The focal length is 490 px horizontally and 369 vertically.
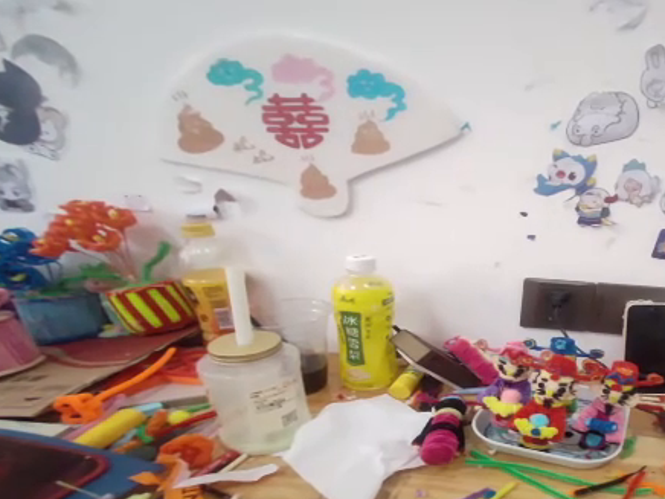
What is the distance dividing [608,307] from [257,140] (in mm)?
449

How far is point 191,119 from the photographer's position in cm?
63.6

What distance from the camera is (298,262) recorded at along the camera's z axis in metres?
0.653

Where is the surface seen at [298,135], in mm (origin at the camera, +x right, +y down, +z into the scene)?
(-26, -154, 588)

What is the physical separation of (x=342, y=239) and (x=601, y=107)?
34.0cm

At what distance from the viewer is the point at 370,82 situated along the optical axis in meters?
0.537

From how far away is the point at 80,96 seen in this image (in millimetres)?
682

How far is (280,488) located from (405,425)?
12.1 centimetres

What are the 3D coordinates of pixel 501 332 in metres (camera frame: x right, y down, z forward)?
(0.194, 0.132, 0.564)

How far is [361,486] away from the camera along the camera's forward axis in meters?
0.380

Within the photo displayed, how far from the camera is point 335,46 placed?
1.774ft

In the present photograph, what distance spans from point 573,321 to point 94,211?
0.554 metres

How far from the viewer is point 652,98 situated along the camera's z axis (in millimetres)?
420

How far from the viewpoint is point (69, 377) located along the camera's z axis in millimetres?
609

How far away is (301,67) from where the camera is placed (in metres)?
0.562

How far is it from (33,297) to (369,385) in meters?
0.415

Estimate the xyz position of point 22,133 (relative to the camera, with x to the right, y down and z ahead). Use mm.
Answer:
(-302, -154, 729)
